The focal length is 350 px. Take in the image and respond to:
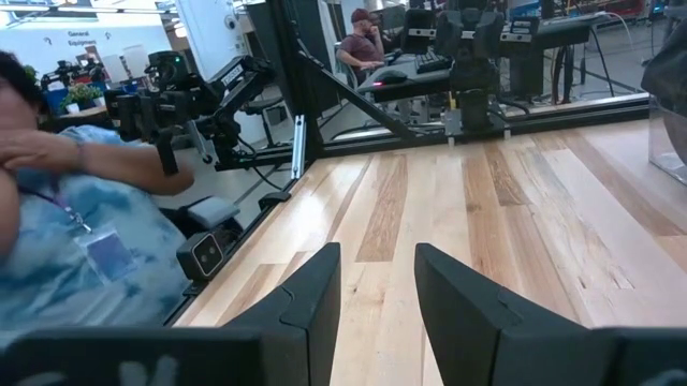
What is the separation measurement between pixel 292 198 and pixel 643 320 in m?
0.498

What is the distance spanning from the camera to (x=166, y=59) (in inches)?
28.15

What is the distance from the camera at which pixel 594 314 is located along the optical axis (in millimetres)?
282

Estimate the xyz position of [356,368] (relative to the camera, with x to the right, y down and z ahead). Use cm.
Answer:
(1.0, 14.2, 28.4)

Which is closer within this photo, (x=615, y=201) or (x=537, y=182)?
(x=615, y=201)

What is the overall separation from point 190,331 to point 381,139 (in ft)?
2.573

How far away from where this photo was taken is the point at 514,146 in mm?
640

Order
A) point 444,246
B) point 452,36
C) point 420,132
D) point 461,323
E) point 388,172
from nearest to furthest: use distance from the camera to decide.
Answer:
1. point 461,323
2. point 444,246
3. point 452,36
4. point 388,172
5. point 420,132

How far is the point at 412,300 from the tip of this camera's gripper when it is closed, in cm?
25.2

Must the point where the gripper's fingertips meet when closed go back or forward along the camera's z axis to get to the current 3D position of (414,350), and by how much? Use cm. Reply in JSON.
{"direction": "forward", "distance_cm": 17.9}

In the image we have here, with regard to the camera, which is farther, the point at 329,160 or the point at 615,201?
the point at 329,160

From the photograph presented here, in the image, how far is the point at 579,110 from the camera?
0.689m

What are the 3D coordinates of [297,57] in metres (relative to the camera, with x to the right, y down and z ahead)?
(-0.097, -0.287, 0.726)

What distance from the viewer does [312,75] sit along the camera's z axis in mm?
761

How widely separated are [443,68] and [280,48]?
73.1cm

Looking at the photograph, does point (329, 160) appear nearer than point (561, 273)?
No

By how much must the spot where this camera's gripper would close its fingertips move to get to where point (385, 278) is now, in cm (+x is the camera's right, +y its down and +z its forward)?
(3.4, 7.2, 27.0)

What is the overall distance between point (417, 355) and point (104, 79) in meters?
4.090

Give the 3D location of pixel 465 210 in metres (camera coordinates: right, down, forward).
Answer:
(0.164, 0.022, 0.473)

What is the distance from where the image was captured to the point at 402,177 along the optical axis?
0.616 metres

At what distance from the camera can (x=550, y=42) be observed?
106.7 centimetres

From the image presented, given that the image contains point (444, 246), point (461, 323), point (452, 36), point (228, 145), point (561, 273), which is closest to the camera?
point (461, 323)

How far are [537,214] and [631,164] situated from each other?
0.193 m

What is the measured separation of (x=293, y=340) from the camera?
4.8 cm

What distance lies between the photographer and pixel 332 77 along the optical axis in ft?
2.396

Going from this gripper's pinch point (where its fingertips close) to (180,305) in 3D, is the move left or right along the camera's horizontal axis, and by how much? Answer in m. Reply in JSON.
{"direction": "left", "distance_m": 0.206}

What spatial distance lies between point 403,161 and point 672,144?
0.389 meters
